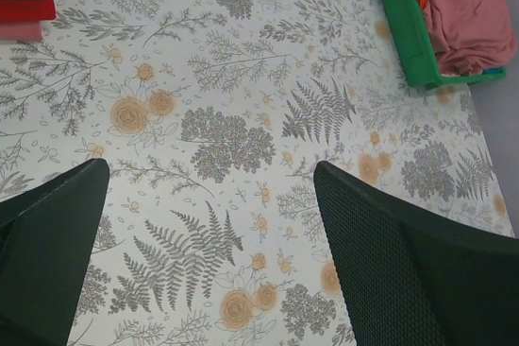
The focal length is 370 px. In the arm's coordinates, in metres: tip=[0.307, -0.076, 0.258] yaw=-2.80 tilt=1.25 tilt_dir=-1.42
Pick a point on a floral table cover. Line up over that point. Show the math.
Floral table cover: at (215, 58)
Going straight down, the gripper lands at: (85, 211)
Error right in the picture ≈ 0.136 m
Error up in the picture ≈ 0.195 m
Picture right, in the arm's axes = (cos(yaw), sin(yaw)) = (cos(-2.80), sin(-2.80)) = (-0.942, -0.335)
Picture up, in the arm's axes = (-sin(yaw), cos(yaw)) = (0.335, -0.942)
Move = error right × picture right + error up × picture up = 0.136 × (-0.942, -0.335) + 0.195 × (0.335, -0.942) = (-0.063, -0.229) m
Target = tip + move = (0.307, -0.076) + (-0.063, -0.229) = (0.244, -0.305) m
Length of the move = √((-0.063)² + (-0.229)²) = 0.238 m
Lined up to begin with (within 0.02 m)? 0.238 ≥ 0.02, so no
